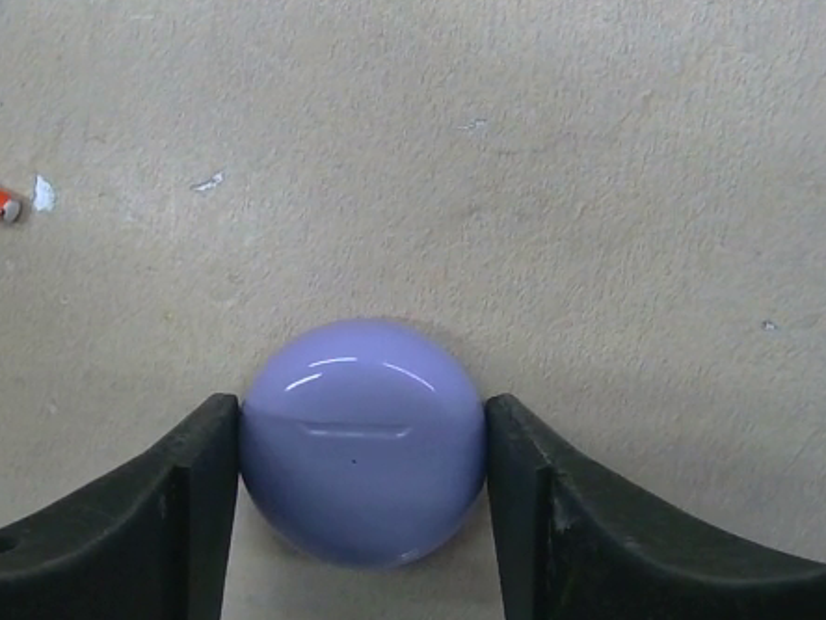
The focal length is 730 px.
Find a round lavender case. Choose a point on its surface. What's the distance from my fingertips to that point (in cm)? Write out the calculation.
Where the fingertips would meet: pixel (364, 413), depth ~ 15.0 cm
Round lavender case: pixel (363, 419), depth ~ 13.3 cm
Forward = object depth - fingertip depth = 13.3 - 15.0 = -1.7 cm
Right of the fingertips ~ 0.0 cm
Down from the fingertips ~ -0.1 cm
Total distance = sqrt(forward**2 + right**2 + down**2) = sqrt((-1.7)**2 + 0.0**2 + (-0.1)**2) = 1.7 cm
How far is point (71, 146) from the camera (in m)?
0.153
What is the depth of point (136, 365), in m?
0.159
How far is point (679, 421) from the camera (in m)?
0.150
